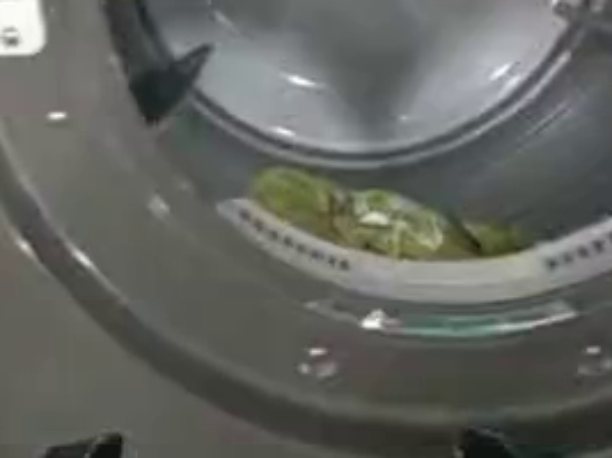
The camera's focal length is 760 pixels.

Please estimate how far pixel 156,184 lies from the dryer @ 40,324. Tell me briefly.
That's roughly 0.7 cm.
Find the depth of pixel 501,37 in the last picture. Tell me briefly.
It's roughly 6.4 cm from the lens.
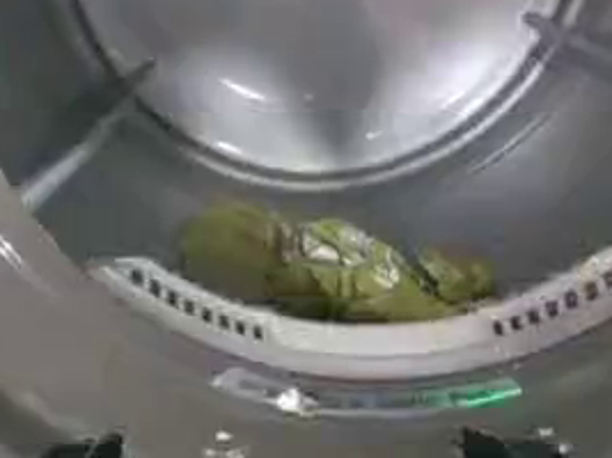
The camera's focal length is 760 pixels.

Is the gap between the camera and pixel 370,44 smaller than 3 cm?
No.
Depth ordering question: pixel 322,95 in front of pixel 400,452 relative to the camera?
No.
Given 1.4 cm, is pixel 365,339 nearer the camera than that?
No.
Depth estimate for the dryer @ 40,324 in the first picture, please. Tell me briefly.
2.7 cm or so.
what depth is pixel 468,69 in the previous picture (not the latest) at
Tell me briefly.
Roughly 6.5 cm.
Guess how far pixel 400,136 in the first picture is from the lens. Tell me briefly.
6.6 cm, roughly.
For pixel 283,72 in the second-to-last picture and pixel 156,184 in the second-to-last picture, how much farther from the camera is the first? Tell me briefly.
By about 3.9 cm.
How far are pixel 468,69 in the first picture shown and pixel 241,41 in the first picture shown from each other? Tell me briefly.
Roughly 1.9 cm.
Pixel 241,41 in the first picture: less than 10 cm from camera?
Yes.
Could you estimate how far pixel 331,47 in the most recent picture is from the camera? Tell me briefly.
The depth is 6.1 cm.
